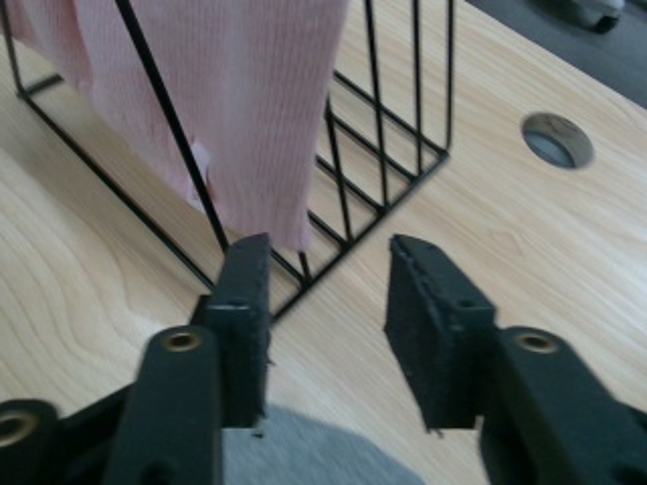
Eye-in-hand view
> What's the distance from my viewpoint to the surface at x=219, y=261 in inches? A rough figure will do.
About 8 inches.
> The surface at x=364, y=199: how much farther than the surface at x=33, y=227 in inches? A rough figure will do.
About 2 inches.
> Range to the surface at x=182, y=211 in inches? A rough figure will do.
About 8 inches.
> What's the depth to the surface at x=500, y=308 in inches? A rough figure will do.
About 9 inches.
